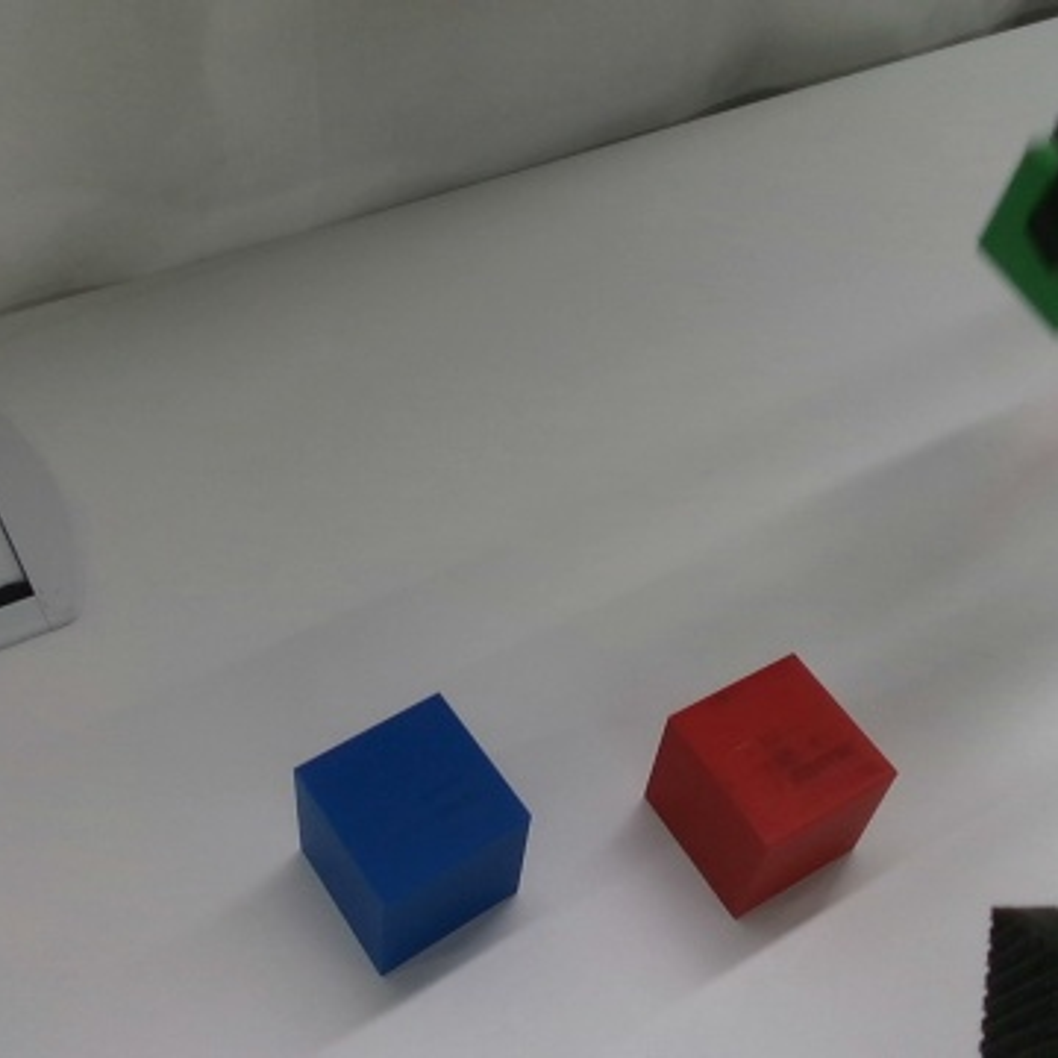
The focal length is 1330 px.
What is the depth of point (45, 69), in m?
0.480
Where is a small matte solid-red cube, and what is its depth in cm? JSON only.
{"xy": [771, 780], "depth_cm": 37.1}
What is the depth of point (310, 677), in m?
0.449
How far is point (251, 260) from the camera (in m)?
0.574
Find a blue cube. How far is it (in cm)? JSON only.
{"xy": [409, 809], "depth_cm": 36.3}
